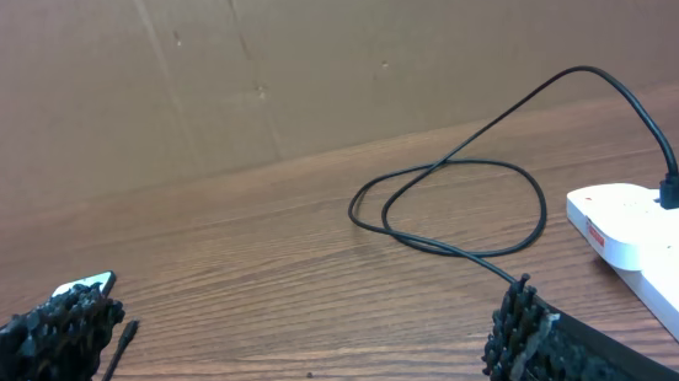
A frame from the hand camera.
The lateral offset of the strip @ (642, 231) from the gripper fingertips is 21.7 cm right.
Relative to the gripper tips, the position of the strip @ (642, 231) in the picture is higher.
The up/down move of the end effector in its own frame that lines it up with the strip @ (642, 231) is 7.6 cm down.
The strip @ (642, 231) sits 25.6 cm from the camera.
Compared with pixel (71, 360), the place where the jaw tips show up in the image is higher.
